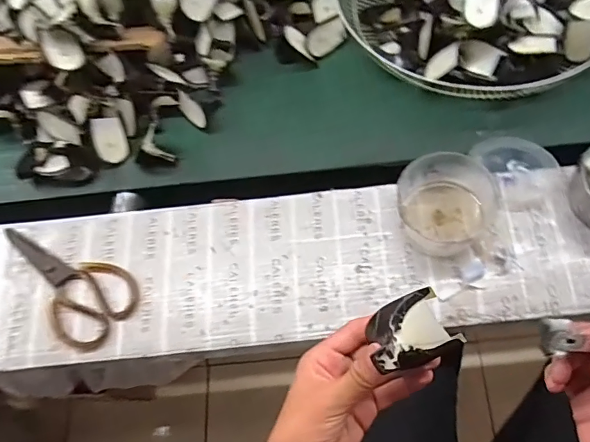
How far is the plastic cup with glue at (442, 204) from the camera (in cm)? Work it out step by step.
Edge pixels: (446, 151), (446, 257)
True size parallel to the image plane ≈ 12.9 cm
Size in the image = 257 - 151 = 106 px
Focal length ≈ 460 px
Distance = focal length * true size / size in the image = 460 * 12.9 / 106 = 56.0 cm
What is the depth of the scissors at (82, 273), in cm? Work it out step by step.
Edge pixels: (8, 241), (139, 289)
True size parallel to the image plane ≈ 17.3 cm
Size in the image = sqrt((139 - 8)^2 + (289 - 241)^2) = 140 px
Distance = focal length * true size / size in the image = 460 * 17.3 / 140 = 56.8 cm
